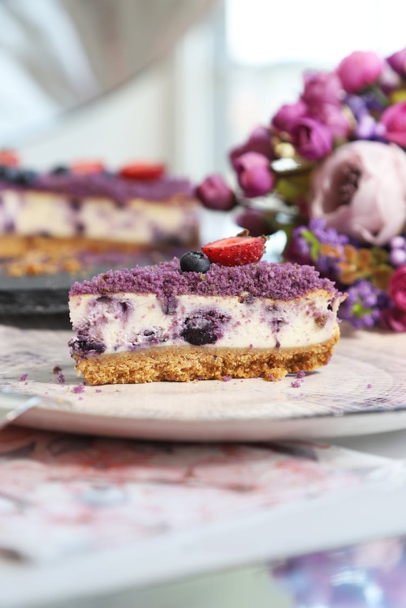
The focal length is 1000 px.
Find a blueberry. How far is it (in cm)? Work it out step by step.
Position in the image: (204, 327)
Endpoints: (182, 336), (229, 316)
Size in the image = √((229 - 182)² + (336 - 316)²) = 51 px
True size ≈ 2.2 cm
Depth = focal length · true size / size in the image = 1000 · 2.2 / 51 = 43.1 cm
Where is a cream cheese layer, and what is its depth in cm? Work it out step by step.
Position in the image: (199, 322)
Endpoints: (73, 324), (336, 319)
Size in the image = √((336 - 73)² + (324 - 319)²) = 263 px
True size ≈ 11.4 cm
Depth = focal length · true size / size in the image = 1000 · 11.4 / 263 = 43.3 cm
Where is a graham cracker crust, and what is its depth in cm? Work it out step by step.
Position in the image: (202, 363)
Endpoints: (78, 371), (330, 356)
Size in the image = √((330 - 78)² + (371 - 356)²) = 252 px
True size ≈ 10.9 cm
Depth = focal length · true size / size in the image = 1000 · 10.9 / 252 = 43.3 cm
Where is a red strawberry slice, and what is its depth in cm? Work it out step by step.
Position in the image: (235, 251)
Endpoints: (203, 253), (264, 248)
Size in the image = √((264 - 203)² + (253 - 248)²) = 61 px
True size ≈ 2.7 cm
Depth = focal length · true size / size in the image = 1000 · 2.7 / 61 = 44.3 cm
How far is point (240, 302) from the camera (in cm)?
43.6
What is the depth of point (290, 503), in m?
0.33
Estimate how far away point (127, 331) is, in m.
0.43
